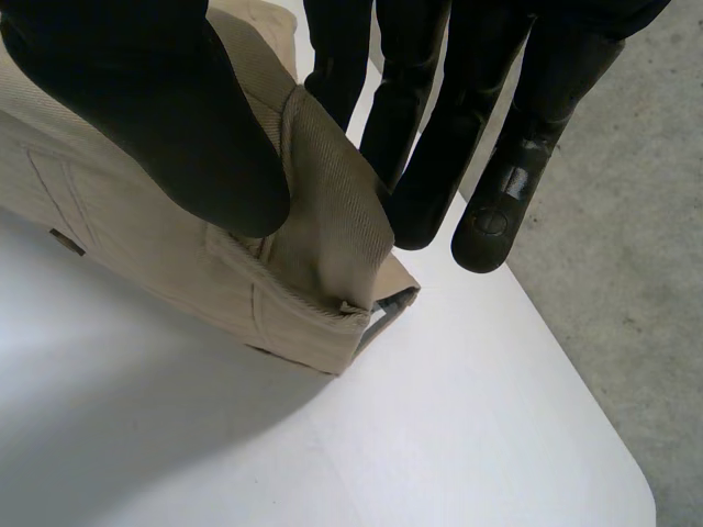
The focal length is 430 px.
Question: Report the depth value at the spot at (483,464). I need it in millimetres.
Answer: 381 millimetres.

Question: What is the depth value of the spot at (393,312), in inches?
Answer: 15.9 inches.

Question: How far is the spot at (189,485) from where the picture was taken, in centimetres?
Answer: 21.1 centimetres.

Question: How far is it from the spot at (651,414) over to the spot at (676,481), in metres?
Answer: 0.101 metres.

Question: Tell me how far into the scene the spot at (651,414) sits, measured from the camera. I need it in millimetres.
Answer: 639 millimetres.

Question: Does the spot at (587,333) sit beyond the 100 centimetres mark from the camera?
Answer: No.

